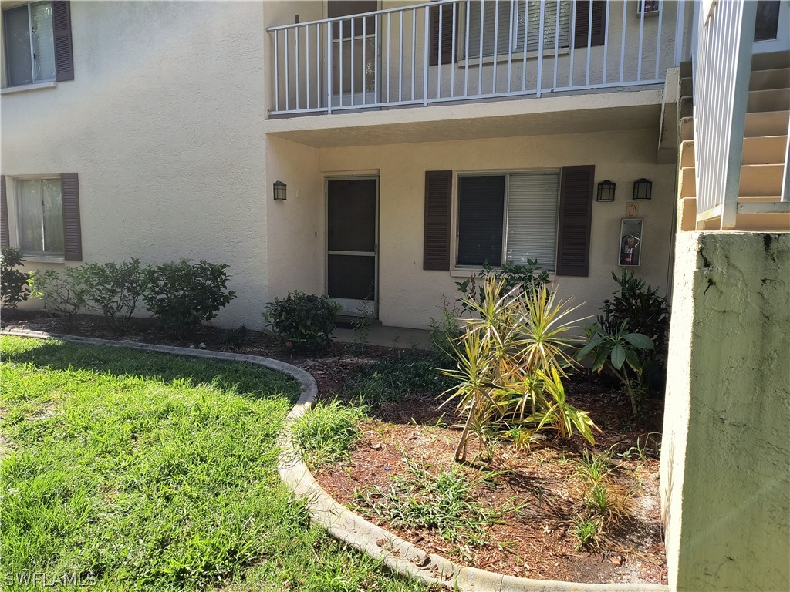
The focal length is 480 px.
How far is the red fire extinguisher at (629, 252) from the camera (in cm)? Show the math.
Edges: (632, 234), (628, 266)
Real size ≈ 41.6 cm
Size in pixels = √((632 − 628)² + (266 − 234)²) = 32 px
Distance = focal length × real size / size in pixels = 480 × 41.6 / 32 = 624.0 cm
